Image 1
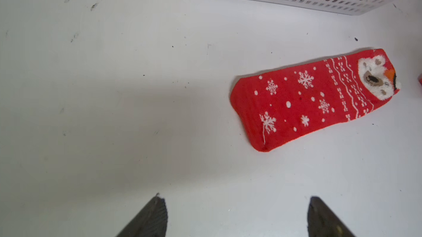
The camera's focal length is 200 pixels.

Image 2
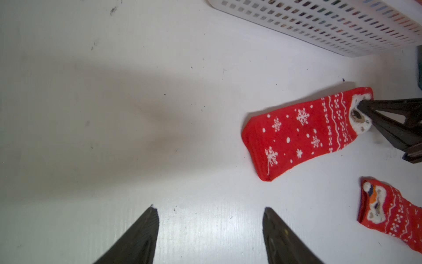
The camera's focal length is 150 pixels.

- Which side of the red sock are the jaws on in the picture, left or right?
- Left.
